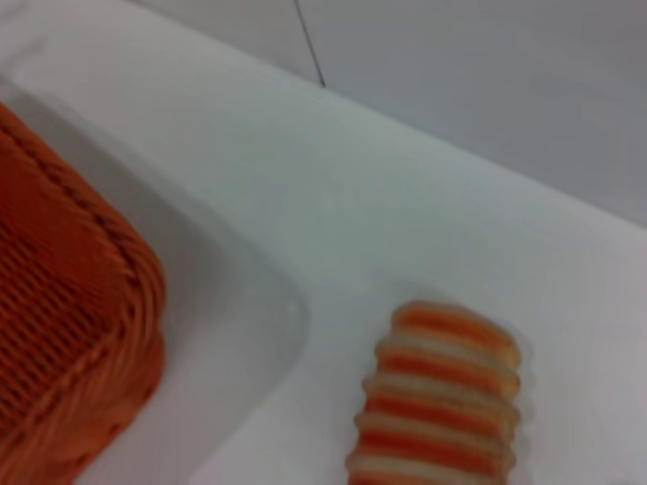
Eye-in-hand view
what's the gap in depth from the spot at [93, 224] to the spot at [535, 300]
It's 1.5 in deeper.

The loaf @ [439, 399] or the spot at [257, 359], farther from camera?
The farther one is the spot at [257, 359].

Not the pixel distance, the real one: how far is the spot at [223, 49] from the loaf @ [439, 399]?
roughly 10.8 in

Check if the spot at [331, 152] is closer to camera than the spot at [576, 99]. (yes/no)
no

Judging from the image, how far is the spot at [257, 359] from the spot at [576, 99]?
Best guess: 7.1 in.

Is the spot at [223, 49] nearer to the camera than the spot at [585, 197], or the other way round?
The spot at [585, 197] sits closer.

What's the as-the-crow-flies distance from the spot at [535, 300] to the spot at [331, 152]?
Just about 5.4 in.

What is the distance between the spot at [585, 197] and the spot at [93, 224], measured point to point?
approx 8.7 in

